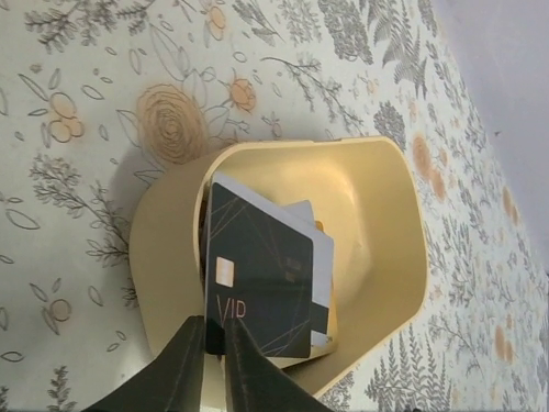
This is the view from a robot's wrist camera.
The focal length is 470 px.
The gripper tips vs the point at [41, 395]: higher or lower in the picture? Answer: Higher
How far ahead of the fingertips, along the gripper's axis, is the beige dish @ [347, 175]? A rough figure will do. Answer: Approximately 5 inches
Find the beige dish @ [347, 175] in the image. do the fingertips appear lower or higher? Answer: Lower
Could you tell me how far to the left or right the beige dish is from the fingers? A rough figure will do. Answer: Right: 3 inches
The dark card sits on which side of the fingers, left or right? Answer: Right
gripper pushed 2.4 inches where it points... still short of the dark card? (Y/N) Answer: N
